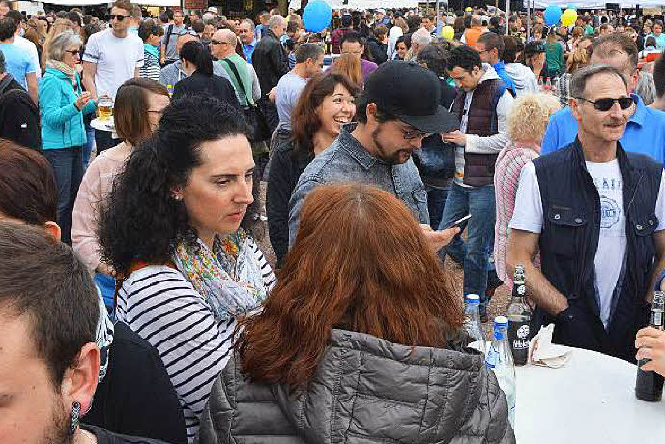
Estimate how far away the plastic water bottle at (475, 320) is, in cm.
291.4
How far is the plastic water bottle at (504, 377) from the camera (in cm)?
281.8
